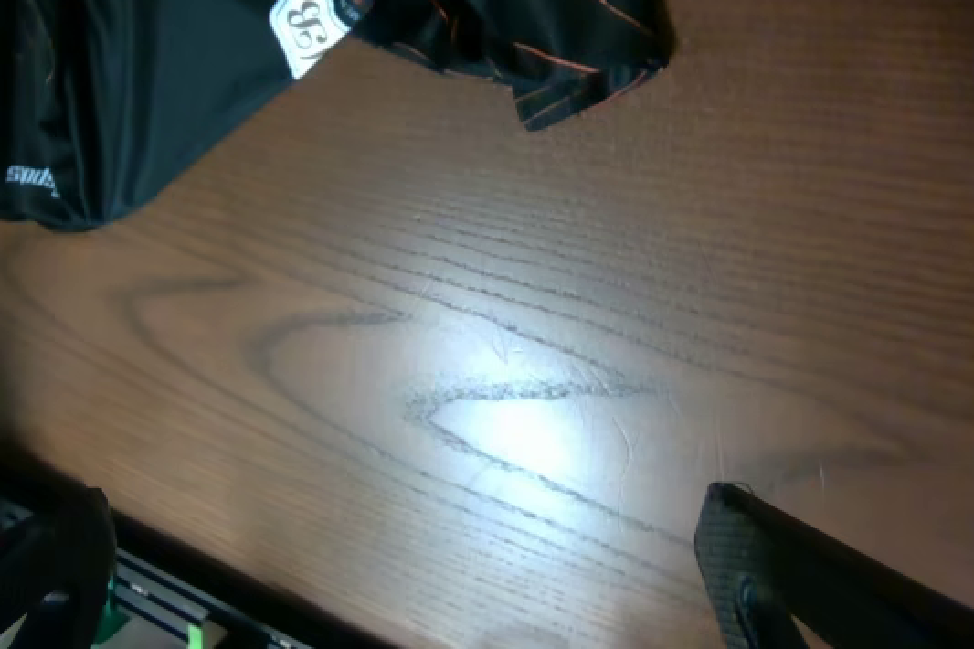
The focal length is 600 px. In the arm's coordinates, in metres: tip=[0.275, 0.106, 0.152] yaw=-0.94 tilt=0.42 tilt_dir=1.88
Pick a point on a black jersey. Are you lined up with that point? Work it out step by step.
Black jersey: pixel (63, 92)
Where the gripper would land: (564, 293)
Gap right in the image ≈ -0.259 m
Gap up in the image ≈ 0.081 m
Image right, in the arm's axes = (cos(yaw), sin(yaw)) = (cos(-0.94), sin(-0.94)) = (0.590, -0.808)
Image up, in the arm's axes = (-sin(yaw), cos(yaw)) = (0.808, 0.590)
Move = gap right * image right + gap up * image up = -0.259 * (0.590, -0.808) + 0.081 * (0.808, 0.590) = (-0.087, 0.257) m
Goal = tip + move = (0.275, 0.106) + (-0.087, 0.257) = (0.188, 0.363) m
Distance to move = sqrt((-0.087)^2 + 0.257^2) = 0.271 m
Lined up (within 0.02 m)? 0.271 >= 0.02, so no
